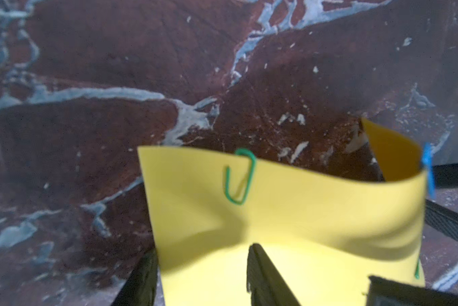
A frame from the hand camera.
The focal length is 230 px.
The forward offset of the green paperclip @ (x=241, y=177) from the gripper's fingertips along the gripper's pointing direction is 1.6 centimetres.
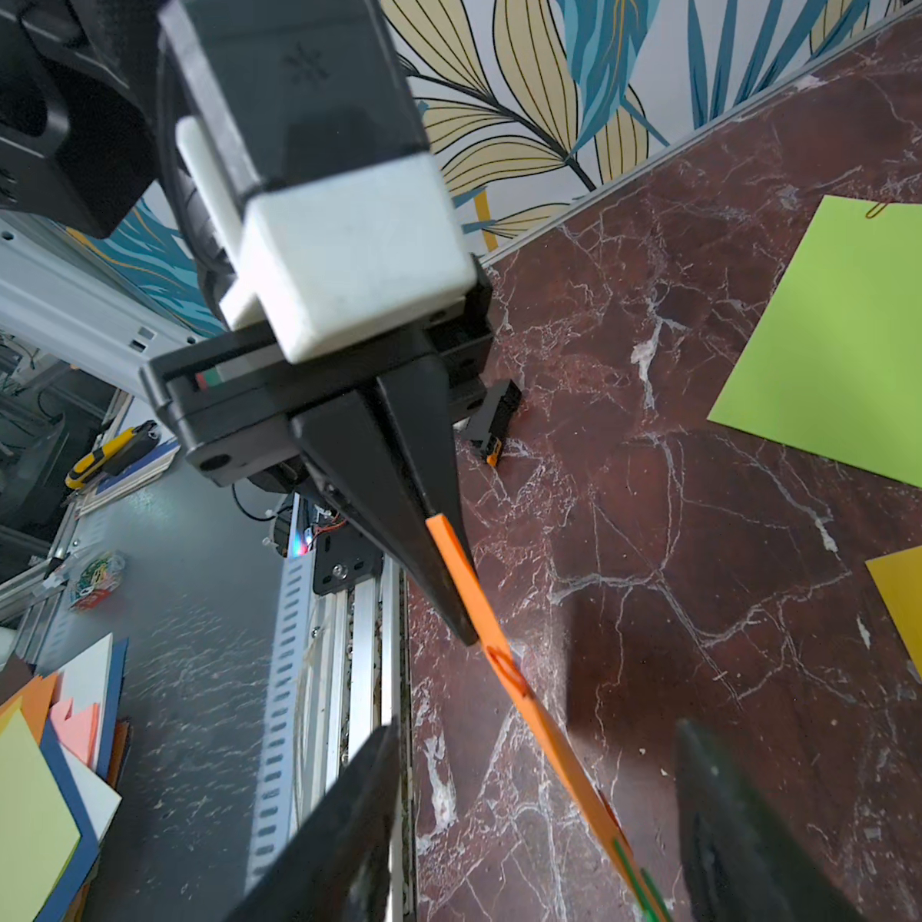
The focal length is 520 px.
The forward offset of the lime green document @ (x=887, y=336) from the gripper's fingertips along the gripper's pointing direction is 28.7 centimetres.
